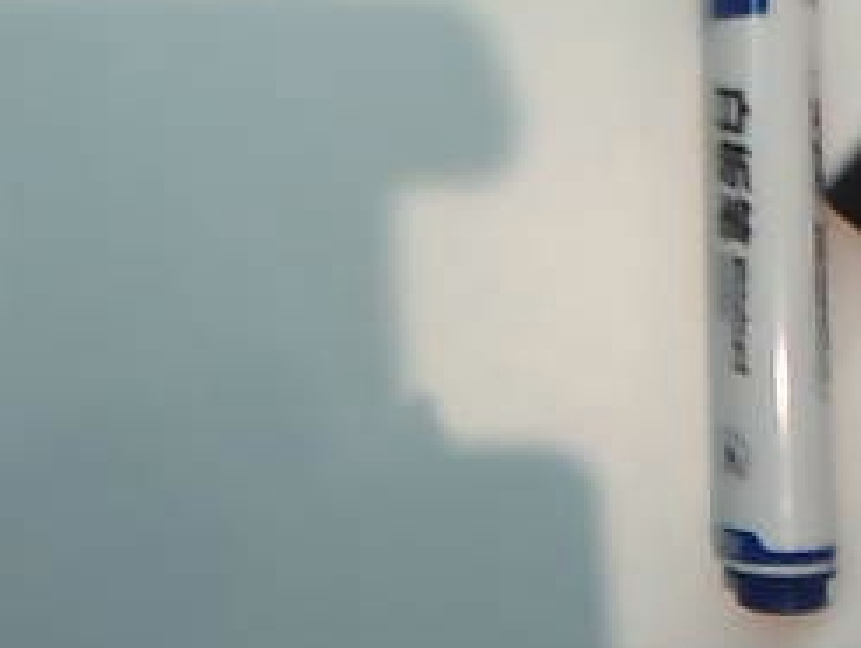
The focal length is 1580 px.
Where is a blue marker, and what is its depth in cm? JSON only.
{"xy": [761, 75], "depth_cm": 21.5}
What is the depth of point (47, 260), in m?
0.222
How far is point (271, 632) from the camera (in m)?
0.221
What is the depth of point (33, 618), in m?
0.220
